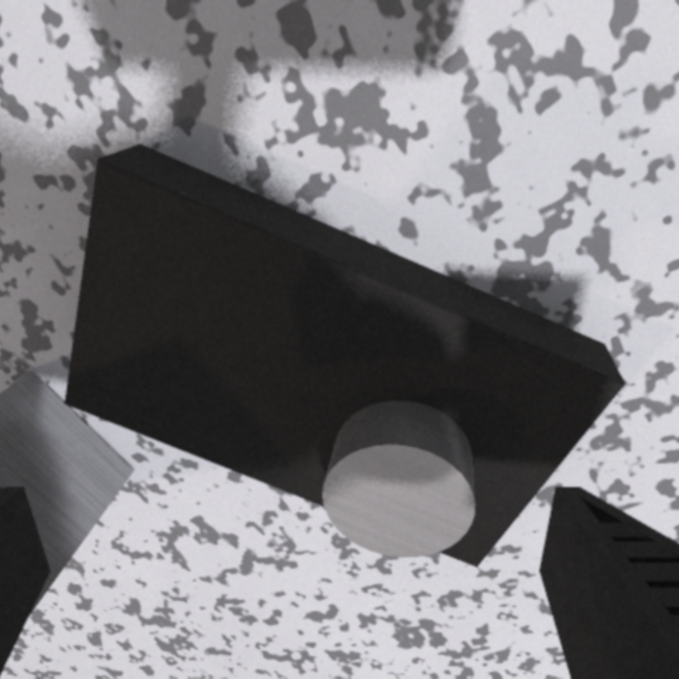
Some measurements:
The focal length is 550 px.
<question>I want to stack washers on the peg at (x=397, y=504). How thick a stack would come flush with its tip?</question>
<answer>1.6 cm</answer>
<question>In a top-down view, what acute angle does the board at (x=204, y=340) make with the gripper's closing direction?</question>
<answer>21 degrees</answer>
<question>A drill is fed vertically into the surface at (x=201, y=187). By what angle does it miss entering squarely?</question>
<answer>90 degrees</answer>
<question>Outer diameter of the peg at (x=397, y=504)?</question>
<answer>3.3 cm</answer>
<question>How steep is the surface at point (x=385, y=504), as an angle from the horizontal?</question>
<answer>0 degrees</answer>
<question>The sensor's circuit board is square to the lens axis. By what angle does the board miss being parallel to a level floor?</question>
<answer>30 degrees</answer>
